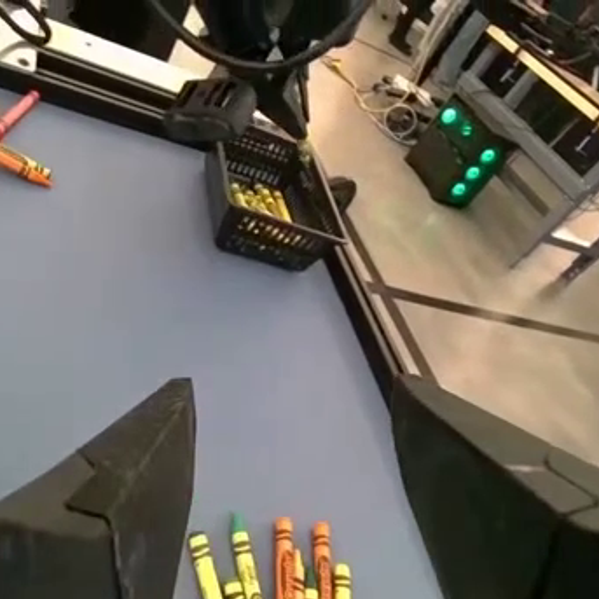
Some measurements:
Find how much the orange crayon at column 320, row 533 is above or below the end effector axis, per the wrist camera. 172 mm down
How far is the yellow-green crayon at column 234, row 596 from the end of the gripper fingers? 200 mm
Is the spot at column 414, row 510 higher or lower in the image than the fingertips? lower
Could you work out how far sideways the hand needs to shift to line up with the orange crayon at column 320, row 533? 35 mm to the right
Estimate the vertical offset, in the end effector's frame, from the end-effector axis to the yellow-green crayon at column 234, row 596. 167 mm down
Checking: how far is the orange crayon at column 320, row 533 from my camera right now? 316 mm
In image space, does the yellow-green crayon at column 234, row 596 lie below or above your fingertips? below
